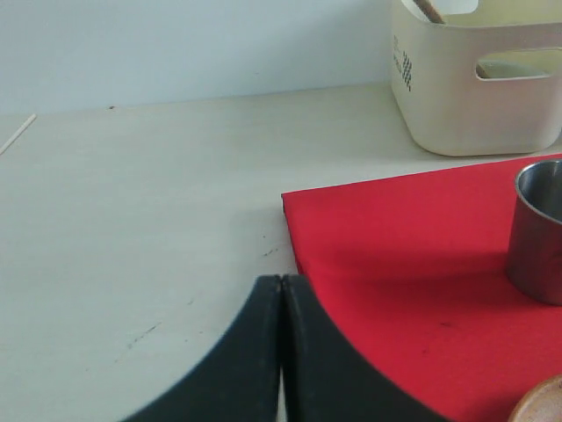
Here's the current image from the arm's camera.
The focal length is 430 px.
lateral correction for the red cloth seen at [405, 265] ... Right.
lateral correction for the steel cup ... Right.
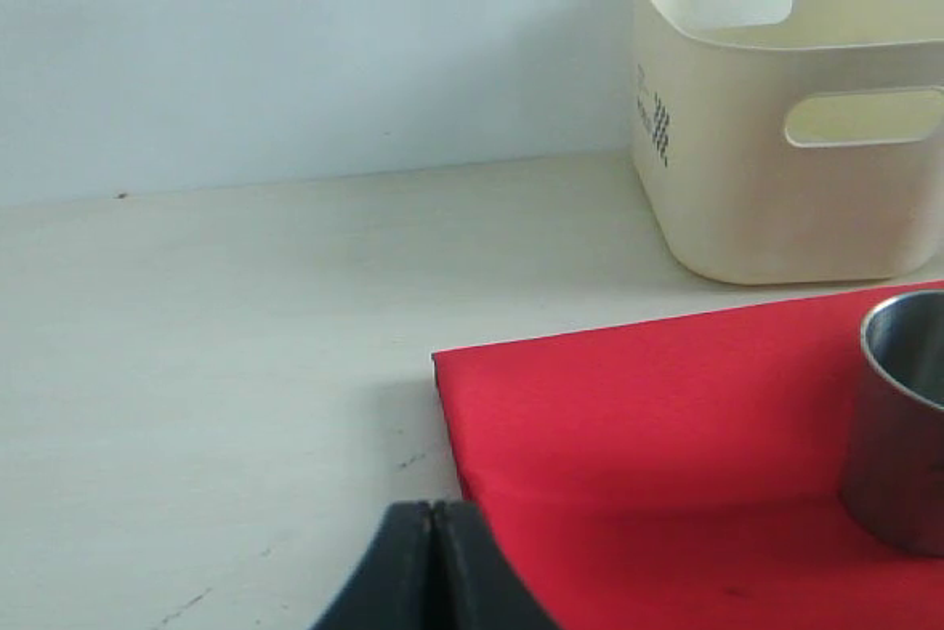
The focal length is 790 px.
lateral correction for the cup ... Right.
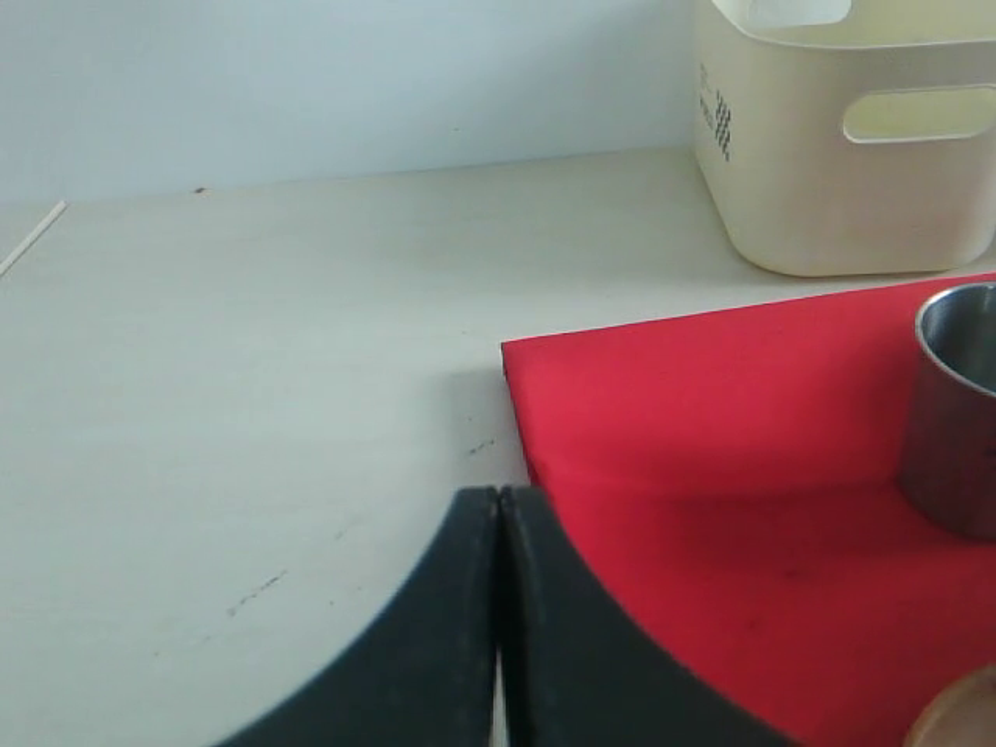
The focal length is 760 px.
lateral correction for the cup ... Right.
